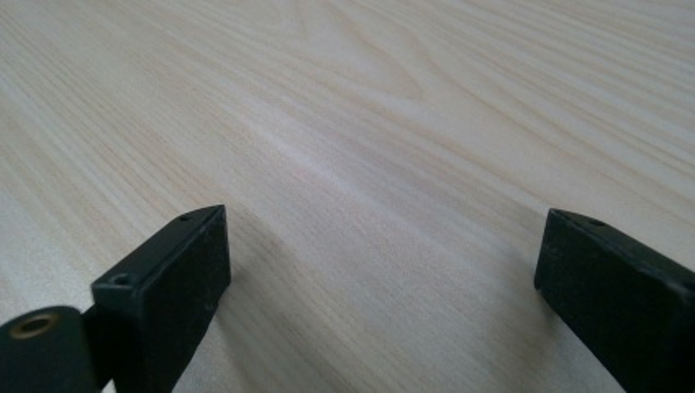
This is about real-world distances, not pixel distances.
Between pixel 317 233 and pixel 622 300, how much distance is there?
7.3 cm

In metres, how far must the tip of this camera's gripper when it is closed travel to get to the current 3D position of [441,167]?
0.03

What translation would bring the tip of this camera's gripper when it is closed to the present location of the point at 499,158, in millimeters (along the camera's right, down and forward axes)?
(42, -19, 7)

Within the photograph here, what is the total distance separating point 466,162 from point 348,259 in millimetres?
51

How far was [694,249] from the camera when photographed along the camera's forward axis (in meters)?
0.10

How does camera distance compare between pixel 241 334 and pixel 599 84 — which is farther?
pixel 599 84

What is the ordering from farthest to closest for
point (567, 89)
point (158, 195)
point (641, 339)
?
point (567, 89)
point (158, 195)
point (641, 339)

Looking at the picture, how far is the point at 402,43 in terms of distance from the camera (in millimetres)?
146

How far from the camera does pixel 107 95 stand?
13.3 cm

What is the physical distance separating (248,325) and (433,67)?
0.370 feet

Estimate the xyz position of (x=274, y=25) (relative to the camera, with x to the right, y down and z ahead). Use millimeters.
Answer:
(-31, -73, 151)

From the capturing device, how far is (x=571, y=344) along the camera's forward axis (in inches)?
3.61

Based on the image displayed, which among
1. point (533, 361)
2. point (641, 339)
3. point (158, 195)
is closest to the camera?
point (641, 339)

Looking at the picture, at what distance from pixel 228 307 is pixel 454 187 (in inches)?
3.00

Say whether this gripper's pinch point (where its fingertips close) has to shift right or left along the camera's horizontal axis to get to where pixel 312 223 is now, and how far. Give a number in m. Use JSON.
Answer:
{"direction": "left", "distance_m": 0.019}

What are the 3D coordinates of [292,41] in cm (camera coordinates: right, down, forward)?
(-2.2, -6.4, 14.6)

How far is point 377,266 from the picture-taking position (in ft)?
0.33

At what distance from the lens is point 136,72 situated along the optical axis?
0.14m

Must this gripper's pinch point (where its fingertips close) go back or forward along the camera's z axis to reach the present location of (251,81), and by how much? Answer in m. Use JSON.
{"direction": "forward", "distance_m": 0.023}

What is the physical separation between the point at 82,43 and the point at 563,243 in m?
0.19

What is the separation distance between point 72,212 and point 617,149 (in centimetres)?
17.9

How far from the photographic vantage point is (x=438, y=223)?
4.25 inches

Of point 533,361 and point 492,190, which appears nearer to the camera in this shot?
point 533,361

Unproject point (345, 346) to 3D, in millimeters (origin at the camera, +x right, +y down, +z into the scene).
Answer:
(0, 39, 92)

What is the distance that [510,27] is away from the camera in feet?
0.49

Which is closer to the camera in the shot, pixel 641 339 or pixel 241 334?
pixel 641 339

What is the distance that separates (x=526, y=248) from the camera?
0.342ft
